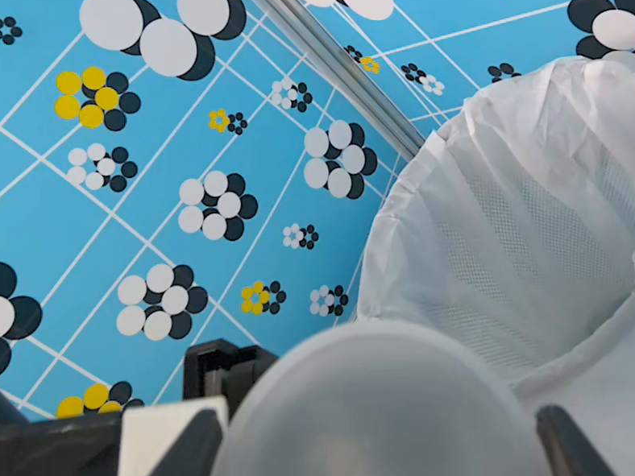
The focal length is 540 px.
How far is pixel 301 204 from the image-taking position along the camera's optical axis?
884 mm

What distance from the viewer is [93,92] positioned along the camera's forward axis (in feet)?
2.31

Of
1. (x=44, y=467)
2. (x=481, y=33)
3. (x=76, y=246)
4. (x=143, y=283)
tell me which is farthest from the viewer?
(x=143, y=283)

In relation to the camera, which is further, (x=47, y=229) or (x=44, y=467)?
(x=47, y=229)

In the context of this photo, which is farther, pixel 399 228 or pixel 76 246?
pixel 76 246

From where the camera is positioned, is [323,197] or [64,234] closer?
[64,234]

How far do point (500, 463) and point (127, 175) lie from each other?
721 millimetres

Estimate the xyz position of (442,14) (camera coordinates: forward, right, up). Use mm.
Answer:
(676, 171, 281)

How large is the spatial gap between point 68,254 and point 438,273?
0.49 meters

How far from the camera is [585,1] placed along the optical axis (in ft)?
1.80

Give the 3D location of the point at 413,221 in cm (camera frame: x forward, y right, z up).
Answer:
(42.6, 7.9, 1.5)

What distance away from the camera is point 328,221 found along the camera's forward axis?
2.990 feet

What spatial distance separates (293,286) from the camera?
2.902 ft

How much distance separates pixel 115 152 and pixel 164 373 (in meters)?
0.28

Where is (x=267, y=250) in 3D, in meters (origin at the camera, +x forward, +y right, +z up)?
(0.857, -0.070, -0.010)

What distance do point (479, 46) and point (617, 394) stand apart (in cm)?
54.6

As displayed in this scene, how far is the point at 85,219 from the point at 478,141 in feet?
1.70

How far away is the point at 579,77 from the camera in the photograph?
0.35 metres

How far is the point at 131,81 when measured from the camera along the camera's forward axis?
728mm

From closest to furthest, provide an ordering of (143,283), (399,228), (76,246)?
(399,228), (76,246), (143,283)

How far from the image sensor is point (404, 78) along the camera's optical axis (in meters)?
0.84

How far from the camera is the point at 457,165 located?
1.421ft

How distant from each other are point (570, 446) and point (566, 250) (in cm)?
44.2
